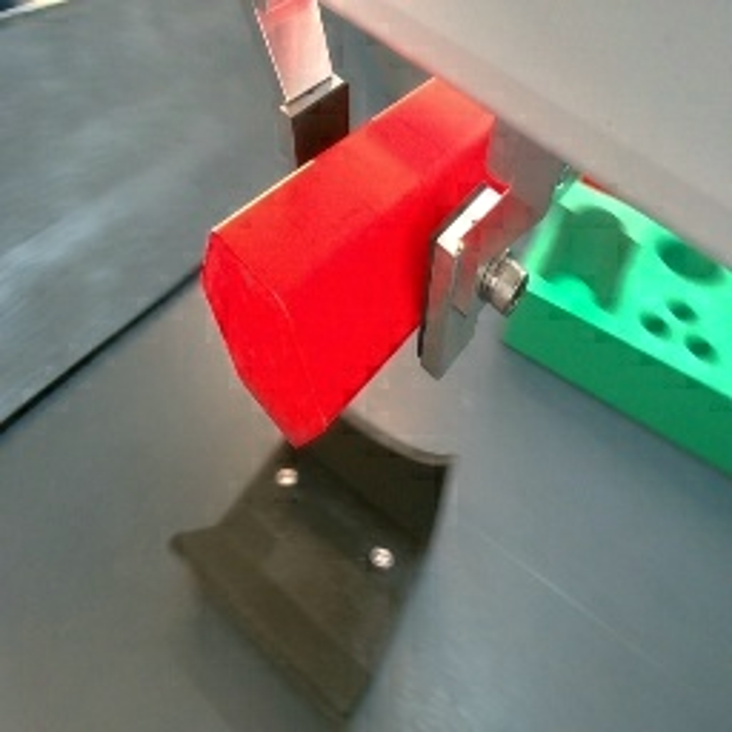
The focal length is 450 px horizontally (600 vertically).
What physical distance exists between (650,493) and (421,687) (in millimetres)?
202

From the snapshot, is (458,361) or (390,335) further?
(458,361)

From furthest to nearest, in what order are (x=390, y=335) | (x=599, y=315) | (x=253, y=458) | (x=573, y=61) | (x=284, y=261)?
(x=599, y=315), (x=253, y=458), (x=390, y=335), (x=284, y=261), (x=573, y=61)

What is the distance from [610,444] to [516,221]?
28.3cm

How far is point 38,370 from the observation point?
0.337m

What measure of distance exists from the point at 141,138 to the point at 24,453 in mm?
230

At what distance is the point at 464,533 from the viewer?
298 millimetres

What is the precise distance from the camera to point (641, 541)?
0.299 m

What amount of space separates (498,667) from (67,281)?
378 millimetres

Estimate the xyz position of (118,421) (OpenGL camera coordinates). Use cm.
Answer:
(-18.0, -3.1, -33.4)

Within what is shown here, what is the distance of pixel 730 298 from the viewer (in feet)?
1.188

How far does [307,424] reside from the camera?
0.126 m

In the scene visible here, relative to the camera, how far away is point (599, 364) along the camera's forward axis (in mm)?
352

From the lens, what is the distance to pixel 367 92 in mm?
614

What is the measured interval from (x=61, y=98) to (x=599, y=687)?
1.680 ft

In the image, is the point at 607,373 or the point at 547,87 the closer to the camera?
the point at 547,87

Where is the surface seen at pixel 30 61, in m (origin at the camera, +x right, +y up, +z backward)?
(-0.271, 0.189, -0.366)

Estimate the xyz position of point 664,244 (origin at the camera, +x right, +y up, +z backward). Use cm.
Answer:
(28.3, 8.4, -40.8)

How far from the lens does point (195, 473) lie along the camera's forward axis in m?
0.313

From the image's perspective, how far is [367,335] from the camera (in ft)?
0.417

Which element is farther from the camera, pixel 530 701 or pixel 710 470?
pixel 710 470

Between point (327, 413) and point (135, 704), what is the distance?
0.202 m

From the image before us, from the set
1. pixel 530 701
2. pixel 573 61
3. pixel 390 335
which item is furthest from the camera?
pixel 530 701
